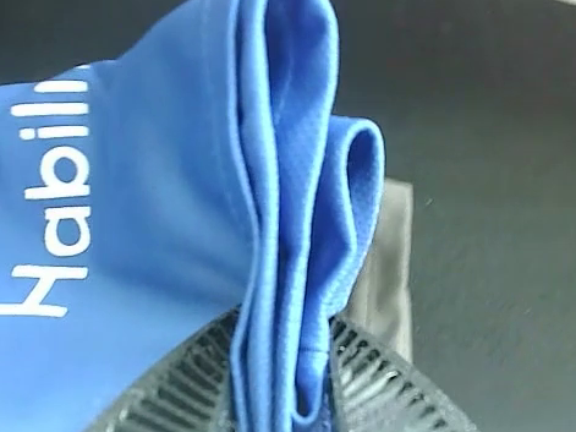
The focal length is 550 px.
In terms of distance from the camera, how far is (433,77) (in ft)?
1.074

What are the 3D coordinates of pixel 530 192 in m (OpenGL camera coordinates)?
(0.146, 0.014, -0.333)

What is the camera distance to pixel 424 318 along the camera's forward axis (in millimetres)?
282

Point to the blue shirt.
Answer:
(136,223)

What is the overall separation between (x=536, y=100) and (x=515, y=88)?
0.058 feet

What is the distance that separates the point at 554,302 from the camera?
320 millimetres

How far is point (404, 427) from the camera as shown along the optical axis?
0.092 m

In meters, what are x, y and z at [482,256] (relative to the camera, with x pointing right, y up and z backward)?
(0.109, -0.023, -0.308)

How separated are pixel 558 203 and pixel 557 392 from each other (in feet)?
0.373

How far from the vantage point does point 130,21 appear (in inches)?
10.43

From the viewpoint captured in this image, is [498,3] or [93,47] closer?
[93,47]

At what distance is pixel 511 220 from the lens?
1.058 ft

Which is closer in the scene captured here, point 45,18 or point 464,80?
point 45,18

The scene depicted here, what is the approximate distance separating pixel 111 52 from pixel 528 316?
258mm

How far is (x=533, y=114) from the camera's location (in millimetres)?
353

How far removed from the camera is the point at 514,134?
13.46 inches

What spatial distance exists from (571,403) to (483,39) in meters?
0.224
